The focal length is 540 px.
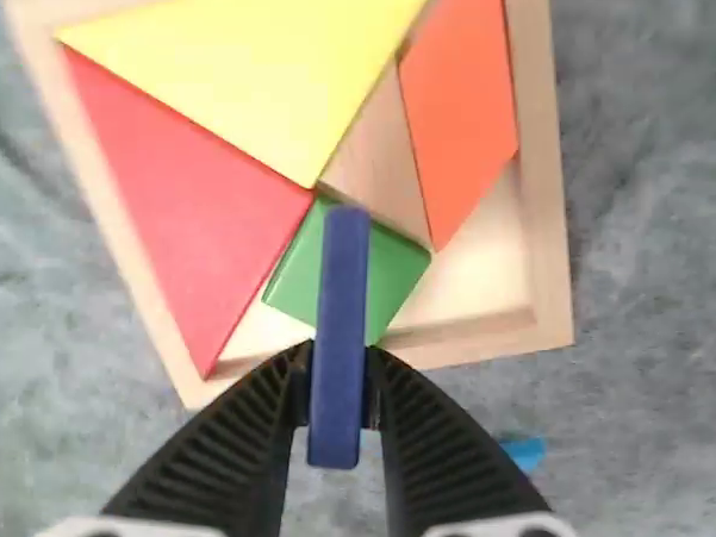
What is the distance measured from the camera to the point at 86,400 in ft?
0.61

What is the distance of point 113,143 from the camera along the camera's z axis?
5.41 inches

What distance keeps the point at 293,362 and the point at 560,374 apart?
0.315ft

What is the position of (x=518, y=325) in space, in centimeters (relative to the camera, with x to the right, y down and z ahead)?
(4.6, 1.6, 15.6)

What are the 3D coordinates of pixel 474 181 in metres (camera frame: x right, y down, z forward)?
(0.030, -0.022, 0.139)

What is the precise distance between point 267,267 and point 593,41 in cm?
10.0

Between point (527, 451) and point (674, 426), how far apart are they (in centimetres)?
4.9

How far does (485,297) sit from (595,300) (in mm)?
32

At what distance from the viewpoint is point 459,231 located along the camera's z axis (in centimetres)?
14.9

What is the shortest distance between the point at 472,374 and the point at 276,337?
6.3 cm

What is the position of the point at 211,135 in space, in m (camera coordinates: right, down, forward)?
(-0.037, -0.033, 0.135)

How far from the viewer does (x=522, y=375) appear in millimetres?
172

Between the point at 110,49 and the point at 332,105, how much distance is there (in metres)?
0.05

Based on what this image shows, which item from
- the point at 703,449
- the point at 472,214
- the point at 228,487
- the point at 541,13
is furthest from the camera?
the point at 703,449

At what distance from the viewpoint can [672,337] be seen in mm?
163

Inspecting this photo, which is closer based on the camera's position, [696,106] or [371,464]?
[696,106]

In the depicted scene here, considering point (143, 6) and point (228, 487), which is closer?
point (228, 487)

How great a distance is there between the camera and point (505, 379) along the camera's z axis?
0.17 metres

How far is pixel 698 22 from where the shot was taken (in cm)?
12.6

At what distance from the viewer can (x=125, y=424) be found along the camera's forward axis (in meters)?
0.19

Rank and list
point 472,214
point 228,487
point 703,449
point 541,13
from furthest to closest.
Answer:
point 703,449 → point 472,214 → point 541,13 → point 228,487

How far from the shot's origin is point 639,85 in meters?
0.13

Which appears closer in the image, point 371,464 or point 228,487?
point 228,487
